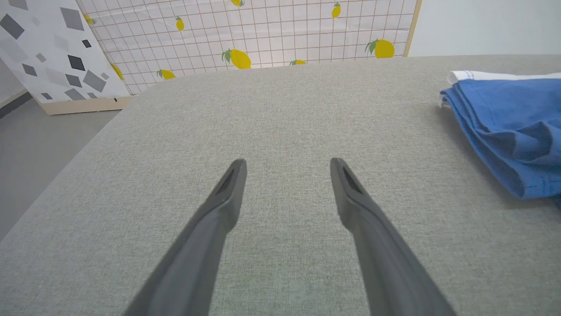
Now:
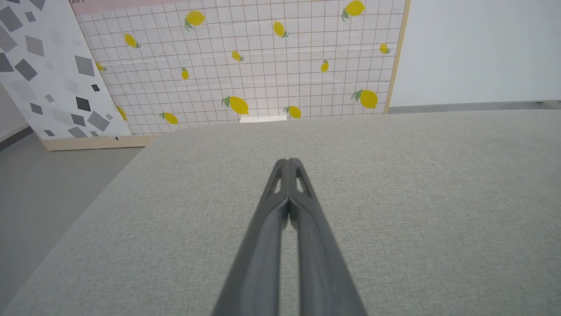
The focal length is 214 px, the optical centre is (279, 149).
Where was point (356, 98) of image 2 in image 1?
[371, 50]
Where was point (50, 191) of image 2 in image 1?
[52, 154]
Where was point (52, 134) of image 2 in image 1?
[50, 97]
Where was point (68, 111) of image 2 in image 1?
[62, 71]
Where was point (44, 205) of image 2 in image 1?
[48, 168]
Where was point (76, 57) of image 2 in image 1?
[62, 9]
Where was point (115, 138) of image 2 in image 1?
[114, 99]
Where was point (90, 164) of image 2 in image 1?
[90, 128]
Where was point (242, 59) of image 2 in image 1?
[242, 3]
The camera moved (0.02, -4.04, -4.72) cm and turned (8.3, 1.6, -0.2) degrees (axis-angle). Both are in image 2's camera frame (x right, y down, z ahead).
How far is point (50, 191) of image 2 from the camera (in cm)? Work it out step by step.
In image 1: (52, 154)
Lens distortion: too large to triangulate
Depth ≈ 89.8 cm
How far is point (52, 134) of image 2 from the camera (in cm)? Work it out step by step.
In image 1: (50, 97)
Lens distortion: too large to triangulate
Depth ≈ 108.4 cm
